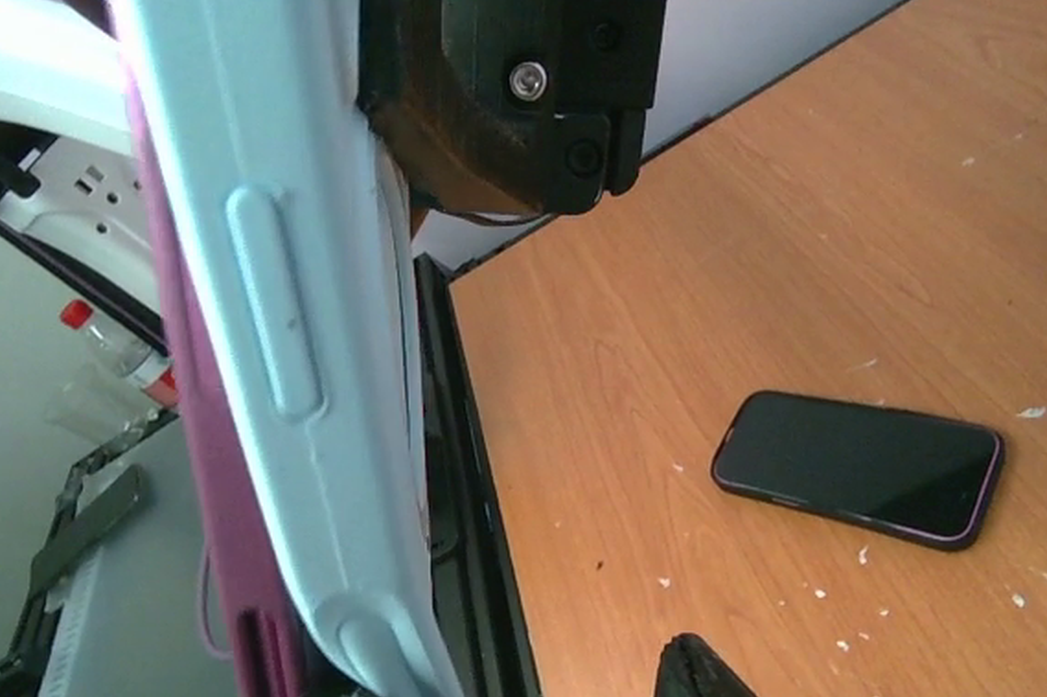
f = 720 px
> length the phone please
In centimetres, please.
close to 15.0 centimetres
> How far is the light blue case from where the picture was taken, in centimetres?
Roughly 5.1 centimetres from the viewpoint.
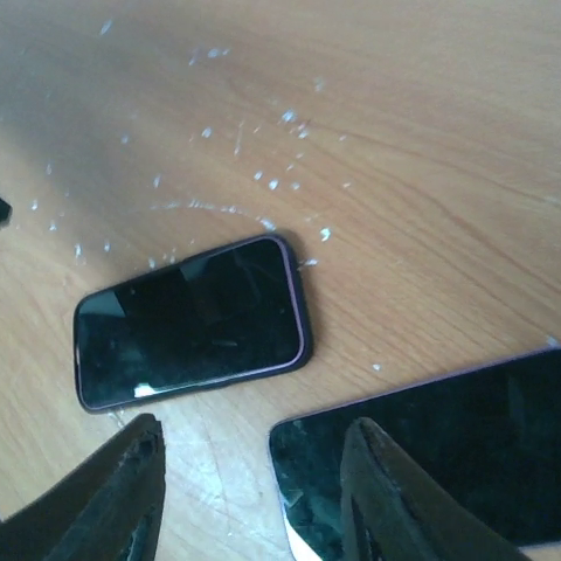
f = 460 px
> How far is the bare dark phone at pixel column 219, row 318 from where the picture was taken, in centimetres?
Roughly 25.1 centimetres from the viewpoint.
